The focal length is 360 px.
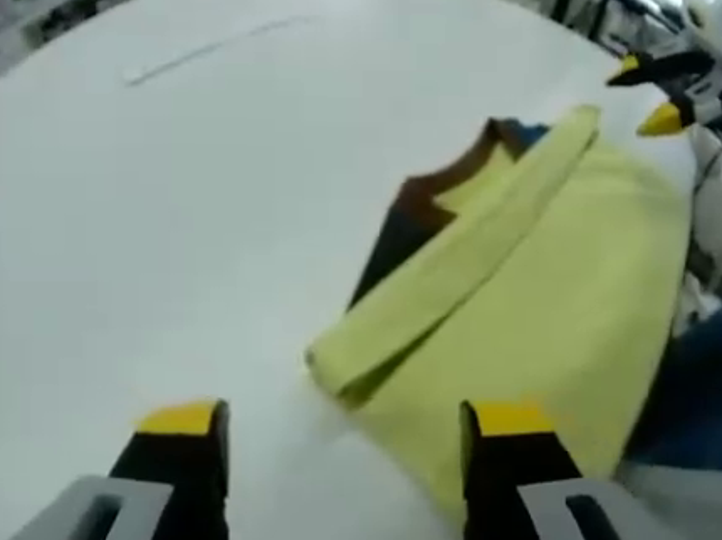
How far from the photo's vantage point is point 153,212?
0.734 feet

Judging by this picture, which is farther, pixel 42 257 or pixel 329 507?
pixel 42 257

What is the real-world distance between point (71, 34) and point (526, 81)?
0.967 m

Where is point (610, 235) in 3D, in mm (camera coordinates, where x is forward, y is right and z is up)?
(223, 191, 24)

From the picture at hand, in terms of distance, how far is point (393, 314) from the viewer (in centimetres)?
18.0

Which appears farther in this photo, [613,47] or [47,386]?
[613,47]

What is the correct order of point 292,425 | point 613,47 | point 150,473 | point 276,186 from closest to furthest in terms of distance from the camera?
1. point 150,473
2. point 292,425
3. point 276,186
4. point 613,47

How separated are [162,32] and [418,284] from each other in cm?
56.4

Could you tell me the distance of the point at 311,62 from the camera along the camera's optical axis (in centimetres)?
33.6

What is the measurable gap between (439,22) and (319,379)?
1.679 feet

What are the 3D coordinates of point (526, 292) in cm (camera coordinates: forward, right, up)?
(19.7, 9.9, -1.4)

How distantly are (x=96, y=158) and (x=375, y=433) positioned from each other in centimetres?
32.7

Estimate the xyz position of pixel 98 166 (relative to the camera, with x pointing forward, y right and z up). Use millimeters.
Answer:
(249, -237, 92)

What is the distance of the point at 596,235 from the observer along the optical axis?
8.77 inches

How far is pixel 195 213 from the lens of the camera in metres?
0.224

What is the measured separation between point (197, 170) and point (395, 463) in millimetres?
240

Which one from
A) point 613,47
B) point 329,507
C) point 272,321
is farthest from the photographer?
point 613,47

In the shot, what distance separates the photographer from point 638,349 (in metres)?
0.176

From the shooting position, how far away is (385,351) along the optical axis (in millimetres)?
167

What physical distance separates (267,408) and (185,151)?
0.215 meters

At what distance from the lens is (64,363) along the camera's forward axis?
0.530ft

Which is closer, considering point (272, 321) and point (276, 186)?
point (272, 321)

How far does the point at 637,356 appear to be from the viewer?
6.84 inches
